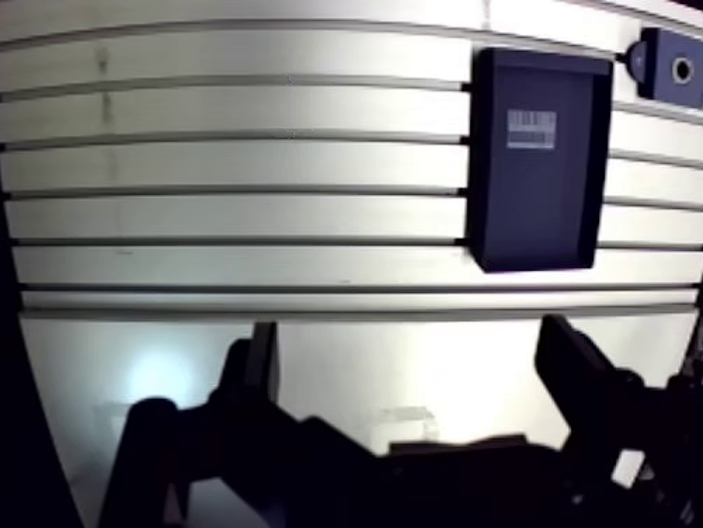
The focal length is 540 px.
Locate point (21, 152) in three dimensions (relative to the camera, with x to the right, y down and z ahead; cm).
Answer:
(-31.4, -10.9, 43.8)

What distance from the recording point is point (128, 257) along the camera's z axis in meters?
0.490

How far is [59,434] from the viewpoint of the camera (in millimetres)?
546

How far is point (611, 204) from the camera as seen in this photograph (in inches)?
20.74

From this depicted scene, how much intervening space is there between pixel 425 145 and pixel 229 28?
0.205m

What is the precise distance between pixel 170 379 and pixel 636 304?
1.755 ft

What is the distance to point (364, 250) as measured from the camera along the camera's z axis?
514mm

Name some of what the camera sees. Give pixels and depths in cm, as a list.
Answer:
- housing (675,66): 44.7 cm
- white barcode label (532,131): 47.9 cm
- dark rectangular tray (533,197): 50.5 cm

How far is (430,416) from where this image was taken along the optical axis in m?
0.588

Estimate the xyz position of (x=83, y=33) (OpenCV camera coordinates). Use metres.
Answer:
(-0.239, -0.211, 0.412)

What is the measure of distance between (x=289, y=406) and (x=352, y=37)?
0.376 meters

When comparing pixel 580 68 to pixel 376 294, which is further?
pixel 376 294

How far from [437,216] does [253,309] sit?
7.87 inches

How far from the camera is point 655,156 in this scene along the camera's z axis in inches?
20.24

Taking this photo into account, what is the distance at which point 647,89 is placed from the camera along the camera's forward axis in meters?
0.465

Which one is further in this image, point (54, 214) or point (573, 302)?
point (573, 302)

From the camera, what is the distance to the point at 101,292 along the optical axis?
50.3 cm
